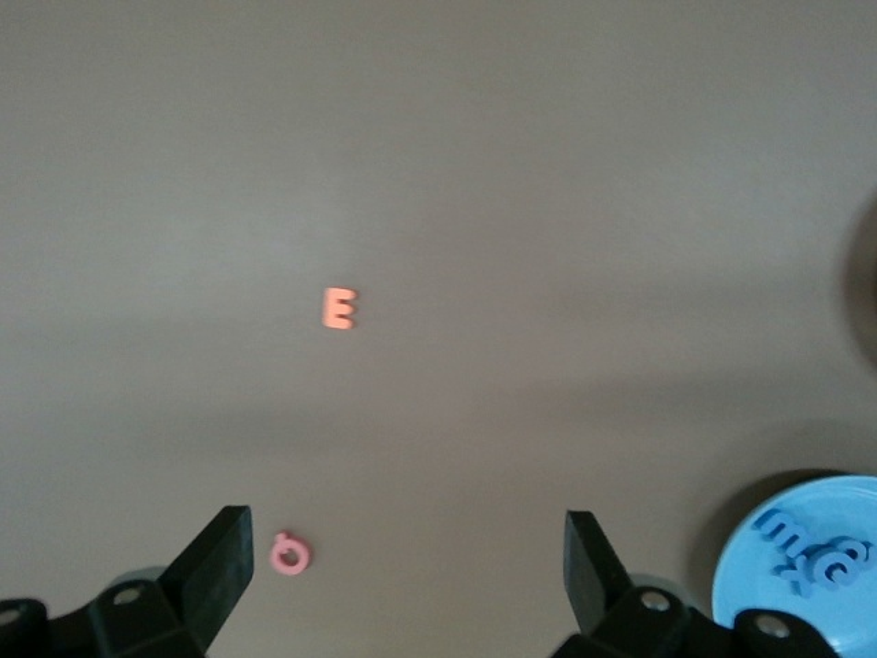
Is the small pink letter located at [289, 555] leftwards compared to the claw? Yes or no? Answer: Yes.
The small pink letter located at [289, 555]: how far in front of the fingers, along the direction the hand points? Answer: Roughly 0.282 m.
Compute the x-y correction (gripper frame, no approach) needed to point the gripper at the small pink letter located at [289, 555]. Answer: 0.123 m to the left and 0.155 m down.
